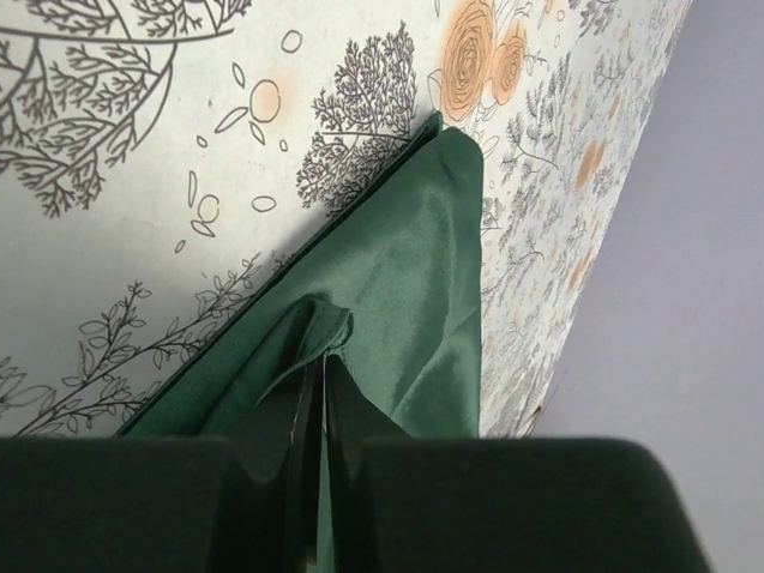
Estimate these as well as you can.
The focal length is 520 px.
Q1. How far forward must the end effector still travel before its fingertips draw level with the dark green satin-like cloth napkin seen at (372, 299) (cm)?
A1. Approximately 2.3 cm.

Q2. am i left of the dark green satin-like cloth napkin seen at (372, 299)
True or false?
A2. True.

